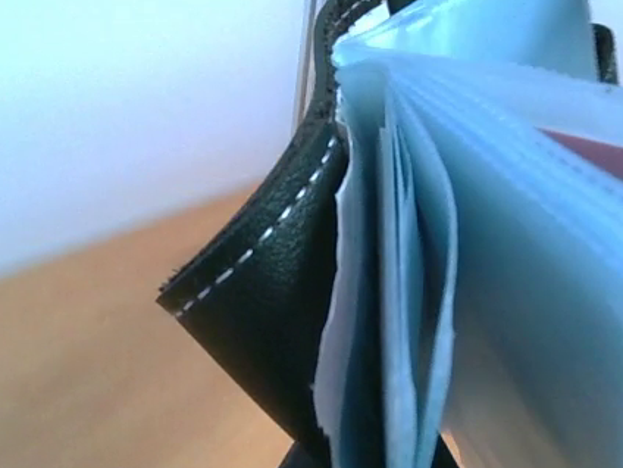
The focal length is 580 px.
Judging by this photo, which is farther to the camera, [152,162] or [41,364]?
[152,162]

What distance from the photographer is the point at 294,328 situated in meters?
0.08

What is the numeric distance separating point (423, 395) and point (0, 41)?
56.6 cm

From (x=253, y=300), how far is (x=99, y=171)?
24.89 inches

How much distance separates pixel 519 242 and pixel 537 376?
0.02 meters

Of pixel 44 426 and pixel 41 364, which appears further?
pixel 41 364

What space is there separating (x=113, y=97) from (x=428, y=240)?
61.8 cm

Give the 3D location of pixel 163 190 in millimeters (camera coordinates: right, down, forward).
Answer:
(-184, -54, 748)

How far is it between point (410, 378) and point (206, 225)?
2.277 feet

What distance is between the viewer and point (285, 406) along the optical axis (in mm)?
79

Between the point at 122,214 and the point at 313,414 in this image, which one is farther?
the point at 122,214

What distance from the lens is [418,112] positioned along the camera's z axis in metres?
0.08

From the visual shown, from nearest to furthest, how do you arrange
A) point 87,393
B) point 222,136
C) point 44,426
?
point 44,426
point 87,393
point 222,136

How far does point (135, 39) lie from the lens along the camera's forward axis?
0.63 metres

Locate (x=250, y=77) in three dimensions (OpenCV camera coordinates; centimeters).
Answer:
(-8.1, -21.2, 79.7)

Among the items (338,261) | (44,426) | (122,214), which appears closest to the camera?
(338,261)

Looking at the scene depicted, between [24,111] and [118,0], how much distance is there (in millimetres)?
145

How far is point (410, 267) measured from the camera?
0.08 m

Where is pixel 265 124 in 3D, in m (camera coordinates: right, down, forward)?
(-0.066, -0.160, 0.861)

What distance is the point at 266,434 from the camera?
458mm

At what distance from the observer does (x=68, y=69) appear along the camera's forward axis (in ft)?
1.93

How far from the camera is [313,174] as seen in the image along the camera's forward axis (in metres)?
0.08

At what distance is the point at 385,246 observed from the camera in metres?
0.08
